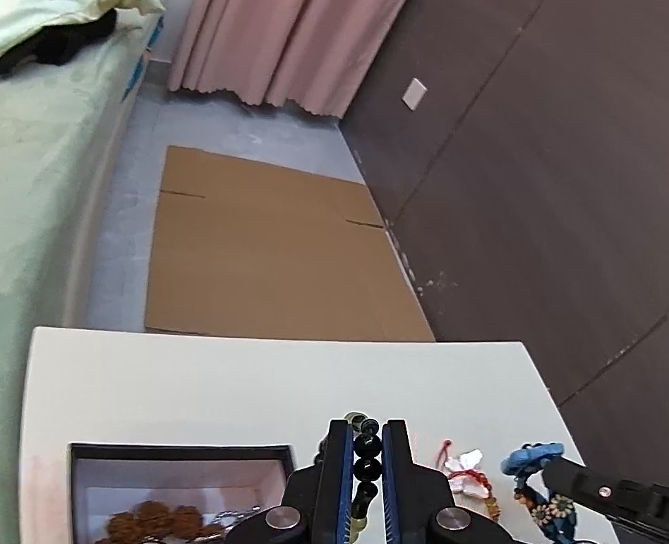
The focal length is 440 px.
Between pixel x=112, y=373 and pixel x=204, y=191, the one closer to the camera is pixel x=112, y=373.
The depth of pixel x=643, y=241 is 0.606 metres.
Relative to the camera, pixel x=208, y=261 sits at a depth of 0.961 metres.
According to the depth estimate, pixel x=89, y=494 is 0.177 metres from the camera.
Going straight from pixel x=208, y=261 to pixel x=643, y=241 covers 0.886 metres.
